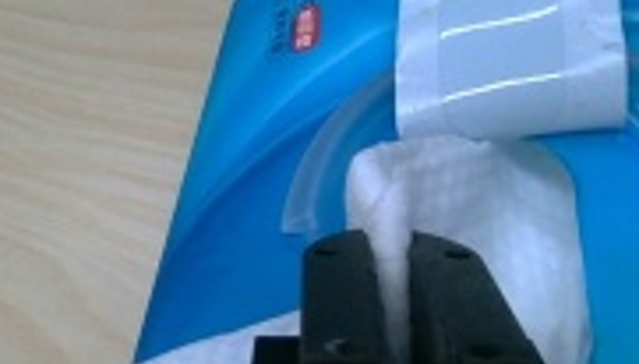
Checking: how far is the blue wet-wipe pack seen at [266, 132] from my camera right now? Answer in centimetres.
Depth: 14.4 centimetres.
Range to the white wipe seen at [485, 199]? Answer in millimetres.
I'd estimate 136 millimetres.
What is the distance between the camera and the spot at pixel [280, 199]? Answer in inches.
I'd estimate 5.4 inches.
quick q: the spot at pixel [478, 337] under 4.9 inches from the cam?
Yes.
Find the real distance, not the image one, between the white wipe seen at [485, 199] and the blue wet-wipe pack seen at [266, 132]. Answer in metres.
About 0.042 metres, straight-line.
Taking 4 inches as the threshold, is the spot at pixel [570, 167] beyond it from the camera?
Yes.
